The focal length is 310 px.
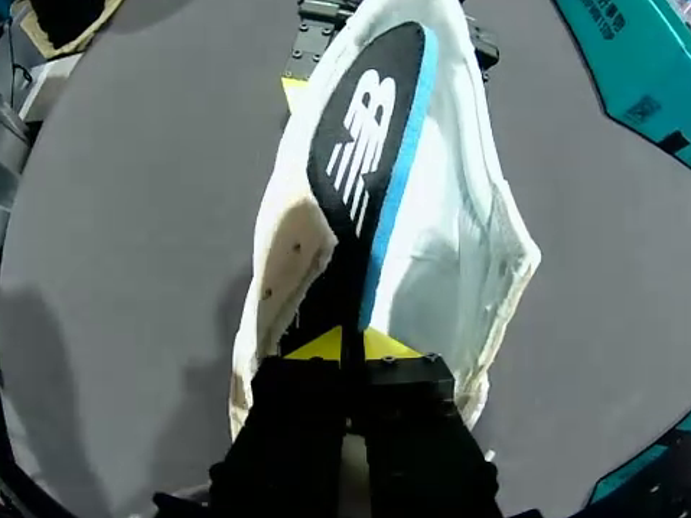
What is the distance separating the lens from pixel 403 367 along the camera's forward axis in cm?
8.3

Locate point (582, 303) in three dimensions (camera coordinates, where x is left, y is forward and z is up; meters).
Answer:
(-0.185, 0.187, -0.043)

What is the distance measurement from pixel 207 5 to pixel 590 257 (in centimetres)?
43.7

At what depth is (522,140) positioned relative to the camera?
205 mm

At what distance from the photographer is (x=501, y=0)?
9.45 inches

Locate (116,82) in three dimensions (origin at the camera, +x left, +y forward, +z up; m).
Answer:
(0.218, 0.189, 0.153)

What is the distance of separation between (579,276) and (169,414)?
31.0cm

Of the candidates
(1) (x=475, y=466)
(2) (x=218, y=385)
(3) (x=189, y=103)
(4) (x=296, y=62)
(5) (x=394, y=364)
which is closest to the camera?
(1) (x=475, y=466)

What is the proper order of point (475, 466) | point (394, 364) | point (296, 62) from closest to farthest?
1. point (475, 466)
2. point (394, 364)
3. point (296, 62)

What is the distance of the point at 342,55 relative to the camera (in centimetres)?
10.2

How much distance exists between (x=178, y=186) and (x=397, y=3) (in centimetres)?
17.1

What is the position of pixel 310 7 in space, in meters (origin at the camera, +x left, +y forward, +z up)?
(0.022, 0.138, 0.150)

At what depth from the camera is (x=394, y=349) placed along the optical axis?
9.6 cm

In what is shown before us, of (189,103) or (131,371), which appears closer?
(131,371)

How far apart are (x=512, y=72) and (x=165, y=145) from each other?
30.8 centimetres

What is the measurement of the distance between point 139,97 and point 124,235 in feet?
0.399

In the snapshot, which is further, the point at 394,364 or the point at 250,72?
the point at 250,72

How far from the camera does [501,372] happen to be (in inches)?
6.94

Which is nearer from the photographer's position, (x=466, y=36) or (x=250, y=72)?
(x=466, y=36)

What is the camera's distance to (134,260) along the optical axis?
0.558ft

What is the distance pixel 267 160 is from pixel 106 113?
0.171m

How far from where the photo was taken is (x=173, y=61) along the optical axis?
0.640 feet

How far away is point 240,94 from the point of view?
0.193m
